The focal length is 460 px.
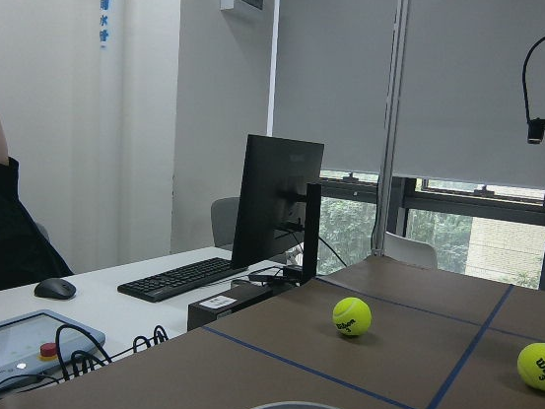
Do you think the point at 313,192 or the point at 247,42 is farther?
the point at 247,42

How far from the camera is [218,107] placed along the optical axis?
101.44 inches

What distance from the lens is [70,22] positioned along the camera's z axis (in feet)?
8.031

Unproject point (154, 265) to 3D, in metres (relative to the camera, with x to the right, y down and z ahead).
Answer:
(-0.396, 0.205, 1.526)

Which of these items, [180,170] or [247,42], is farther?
[247,42]

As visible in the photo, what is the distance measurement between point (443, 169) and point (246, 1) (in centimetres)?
145.3

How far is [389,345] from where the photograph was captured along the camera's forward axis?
78.2 cm

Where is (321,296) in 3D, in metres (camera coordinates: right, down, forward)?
(0.110, 0.205, 1.017)

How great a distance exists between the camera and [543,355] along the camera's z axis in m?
0.650

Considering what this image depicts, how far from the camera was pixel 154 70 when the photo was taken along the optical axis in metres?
2.374

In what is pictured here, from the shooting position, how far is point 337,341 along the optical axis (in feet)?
2.574

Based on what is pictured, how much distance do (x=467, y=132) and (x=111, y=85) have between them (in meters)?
1.898

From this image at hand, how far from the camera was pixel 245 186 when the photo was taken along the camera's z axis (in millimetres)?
1041

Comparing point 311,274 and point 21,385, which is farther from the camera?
point 311,274

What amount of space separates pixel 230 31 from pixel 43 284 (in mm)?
1868

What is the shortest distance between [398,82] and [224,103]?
4.688 feet

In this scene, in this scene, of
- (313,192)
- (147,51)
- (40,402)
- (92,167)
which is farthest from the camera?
(92,167)

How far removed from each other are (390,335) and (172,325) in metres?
0.496

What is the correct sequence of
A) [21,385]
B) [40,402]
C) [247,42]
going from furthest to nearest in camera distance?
[247,42], [21,385], [40,402]

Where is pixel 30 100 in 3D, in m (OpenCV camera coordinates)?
(-1.227, -0.529, 2.330)

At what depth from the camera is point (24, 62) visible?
228.4 centimetres

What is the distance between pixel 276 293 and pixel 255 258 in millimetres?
111

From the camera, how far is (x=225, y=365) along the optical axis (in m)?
0.671
